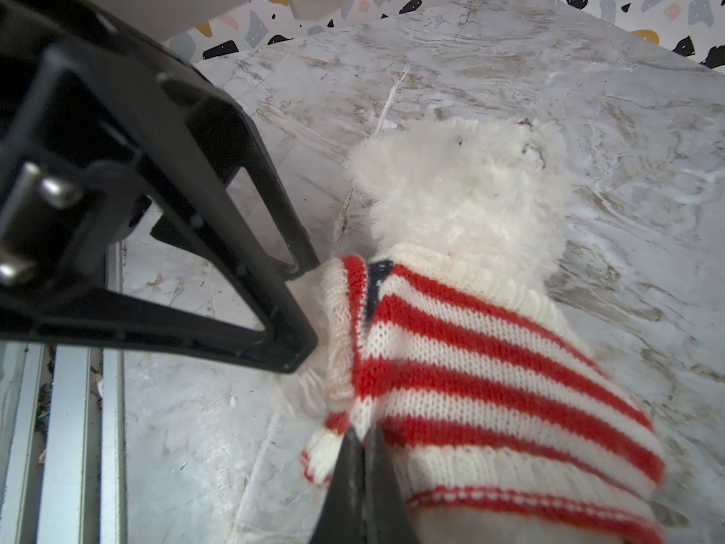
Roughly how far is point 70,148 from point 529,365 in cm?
13.3

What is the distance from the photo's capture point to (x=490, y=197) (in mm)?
141

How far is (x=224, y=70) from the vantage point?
1.356ft

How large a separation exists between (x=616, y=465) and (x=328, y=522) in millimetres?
106

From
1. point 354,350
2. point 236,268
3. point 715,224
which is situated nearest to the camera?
point 236,268

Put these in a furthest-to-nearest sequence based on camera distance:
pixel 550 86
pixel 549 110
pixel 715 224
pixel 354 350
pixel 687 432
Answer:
pixel 550 86 > pixel 549 110 > pixel 715 224 > pixel 687 432 > pixel 354 350

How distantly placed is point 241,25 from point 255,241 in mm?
559

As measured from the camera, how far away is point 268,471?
16.9 centimetres

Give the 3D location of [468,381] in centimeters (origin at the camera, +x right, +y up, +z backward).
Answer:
(3.4, -3.3, -9.9)

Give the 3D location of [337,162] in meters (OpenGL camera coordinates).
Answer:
(-0.025, 0.103, -0.305)

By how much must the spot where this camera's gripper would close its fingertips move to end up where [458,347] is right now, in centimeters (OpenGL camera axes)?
(3.3, 2.5, -0.9)

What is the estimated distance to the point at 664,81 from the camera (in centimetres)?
37.5

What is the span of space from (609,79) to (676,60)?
4.62 inches

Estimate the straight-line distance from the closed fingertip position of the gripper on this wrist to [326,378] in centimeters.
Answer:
2.1

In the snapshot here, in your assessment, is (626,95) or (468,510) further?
(626,95)

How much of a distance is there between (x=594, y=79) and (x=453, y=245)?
1.339ft

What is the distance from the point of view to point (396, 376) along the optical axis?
0.097m

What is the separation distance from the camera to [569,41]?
436 mm

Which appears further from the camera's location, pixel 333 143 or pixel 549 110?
pixel 549 110

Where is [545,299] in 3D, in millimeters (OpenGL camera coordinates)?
(72, -10, -120)

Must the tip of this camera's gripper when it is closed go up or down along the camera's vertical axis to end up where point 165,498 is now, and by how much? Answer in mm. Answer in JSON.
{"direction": "down", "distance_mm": 64}

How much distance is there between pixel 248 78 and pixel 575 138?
0.398 m

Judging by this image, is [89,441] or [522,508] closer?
[522,508]

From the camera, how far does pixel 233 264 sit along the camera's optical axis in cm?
8.0

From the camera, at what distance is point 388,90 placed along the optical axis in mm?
376

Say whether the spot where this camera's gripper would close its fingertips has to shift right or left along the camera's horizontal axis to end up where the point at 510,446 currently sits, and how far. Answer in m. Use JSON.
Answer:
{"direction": "right", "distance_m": 0.046}

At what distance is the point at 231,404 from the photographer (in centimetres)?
18.8
